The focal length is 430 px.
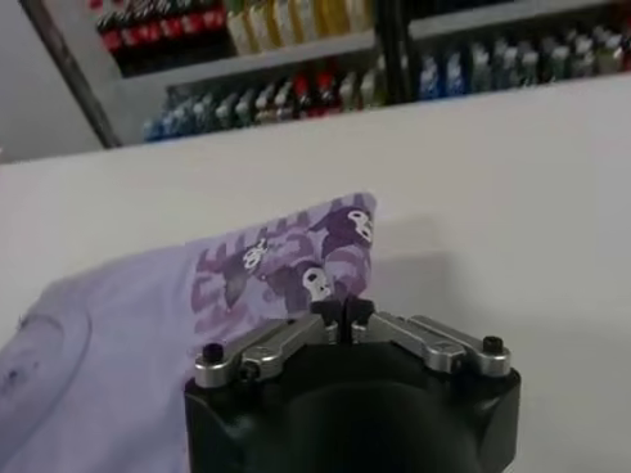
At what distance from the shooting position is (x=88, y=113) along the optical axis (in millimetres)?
2312

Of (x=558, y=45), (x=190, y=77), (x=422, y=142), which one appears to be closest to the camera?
(x=422, y=142)

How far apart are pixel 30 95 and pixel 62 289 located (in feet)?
7.928

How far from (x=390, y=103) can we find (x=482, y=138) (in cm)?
86.4

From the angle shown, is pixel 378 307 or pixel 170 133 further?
pixel 170 133

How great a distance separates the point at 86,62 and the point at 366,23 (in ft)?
2.917

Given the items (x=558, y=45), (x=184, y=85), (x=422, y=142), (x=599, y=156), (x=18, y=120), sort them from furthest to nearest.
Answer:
(x=18, y=120), (x=184, y=85), (x=558, y=45), (x=422, y=142), (x=599, y=156)

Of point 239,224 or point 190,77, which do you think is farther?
point 190,77

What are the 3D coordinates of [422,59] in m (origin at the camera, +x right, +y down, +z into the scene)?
(0.357, -0.587, 1.392)

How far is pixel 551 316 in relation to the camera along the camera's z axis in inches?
9.66

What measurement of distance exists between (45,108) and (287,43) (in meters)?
1.685

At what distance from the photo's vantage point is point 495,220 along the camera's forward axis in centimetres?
32.8

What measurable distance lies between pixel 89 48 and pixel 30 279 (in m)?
1.241

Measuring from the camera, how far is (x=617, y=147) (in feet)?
1.184

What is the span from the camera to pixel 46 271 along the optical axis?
445 millimetres

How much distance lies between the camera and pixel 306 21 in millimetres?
1257

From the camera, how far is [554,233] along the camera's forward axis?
29.9cm

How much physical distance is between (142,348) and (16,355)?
0.109 m

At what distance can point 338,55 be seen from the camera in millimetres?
1489

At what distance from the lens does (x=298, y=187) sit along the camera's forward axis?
0.449 metres

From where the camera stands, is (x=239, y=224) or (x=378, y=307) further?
(x=239, y=224)

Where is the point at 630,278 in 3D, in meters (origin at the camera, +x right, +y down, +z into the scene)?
(0.200, 0.026, 0.251)

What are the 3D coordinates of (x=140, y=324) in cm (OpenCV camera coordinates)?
(-12.7, 6.5, 32.4)
